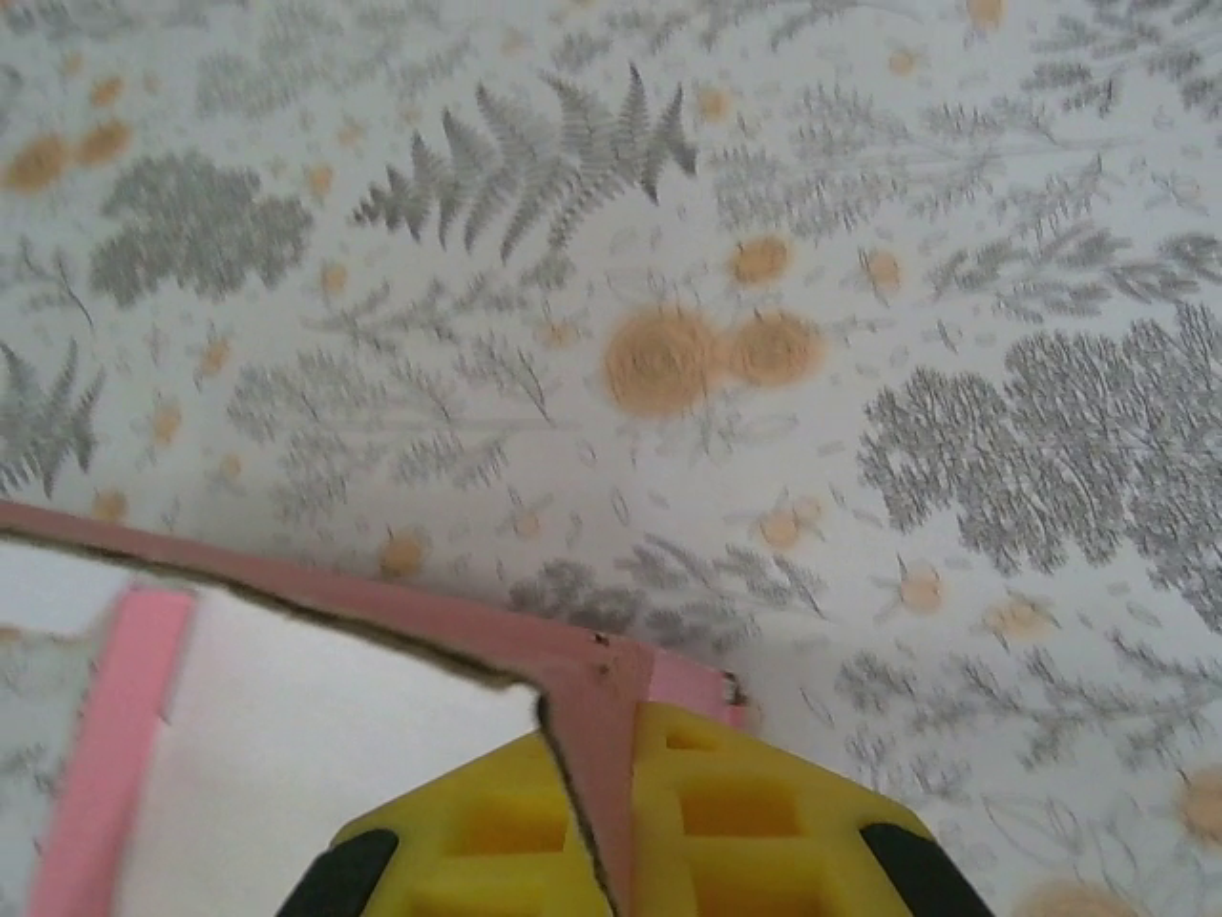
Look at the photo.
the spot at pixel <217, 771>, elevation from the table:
1.0 inches
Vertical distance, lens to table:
9.9 inches
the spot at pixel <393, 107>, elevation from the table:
0.0 inches
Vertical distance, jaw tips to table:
6.0 inches
